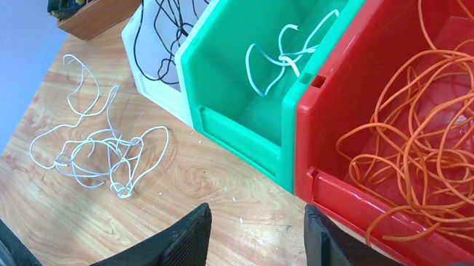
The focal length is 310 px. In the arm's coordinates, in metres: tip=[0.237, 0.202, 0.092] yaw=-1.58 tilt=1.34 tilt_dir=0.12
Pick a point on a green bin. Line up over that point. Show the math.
Green bin: pixel (215, 68)
Going straight down, the gripper lands at: (320, 244)
Error right in the image ≈ -0.056 m
Error up in the image ≈ 0.136 m
Image right, in the arm's axes = (cos(yaw), sin(yaw)) = (cos(-1.58), sin(-1.58)) = (-0.009, -1.000)
Image up, in the arm's axes = (-sin(yaw), cos(yaw)) = (1.000, -0.009)
Move = error right · image right + error up · image up = -0.056 · (-0.009, -1.000) + 0.136 · (1.000, -0.009) = (0.137, 0.055) m
New position = tip + move = (0.237, 0.202) + (0.137, 0.055) = (0.374, 0.257) m
Distance to move = √(0.137² + 0.055²) = 0.148 m
Lined up to begin with (within 0.02 m)? 0.148 ≥ 0.02, so no
